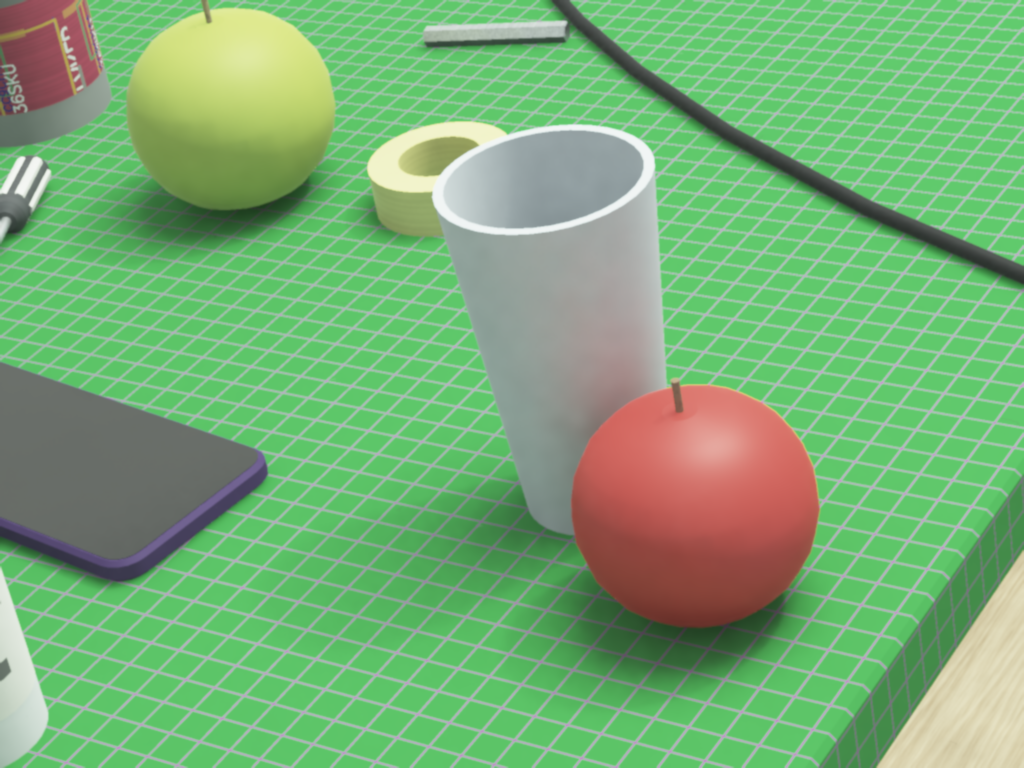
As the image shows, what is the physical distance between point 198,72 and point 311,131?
0.05 metres

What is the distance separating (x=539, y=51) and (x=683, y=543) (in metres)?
0.43

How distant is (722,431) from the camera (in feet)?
2.42

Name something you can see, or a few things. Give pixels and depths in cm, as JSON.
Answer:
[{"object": "screwdriver", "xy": [22, 193], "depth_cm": 105.3}]

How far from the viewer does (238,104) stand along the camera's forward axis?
99.2 centimetres

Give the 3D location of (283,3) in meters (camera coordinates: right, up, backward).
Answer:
(-0.103, 0.172, -1.206)

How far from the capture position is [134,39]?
1.20 m

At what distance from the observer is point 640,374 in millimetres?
790

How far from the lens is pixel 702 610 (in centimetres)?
74.3

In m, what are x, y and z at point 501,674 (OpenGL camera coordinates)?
(-0.003, -0.083, -0.766)

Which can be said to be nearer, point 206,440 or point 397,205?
point 206,440

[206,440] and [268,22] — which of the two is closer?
[206,440]

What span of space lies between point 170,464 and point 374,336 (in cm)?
10.1

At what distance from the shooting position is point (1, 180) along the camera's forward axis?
109.8 cm

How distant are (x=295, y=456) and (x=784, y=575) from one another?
203 mm

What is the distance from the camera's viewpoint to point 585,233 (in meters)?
0.75

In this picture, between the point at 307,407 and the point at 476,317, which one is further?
the point at 307,407

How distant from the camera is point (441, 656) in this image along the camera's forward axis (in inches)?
30.64
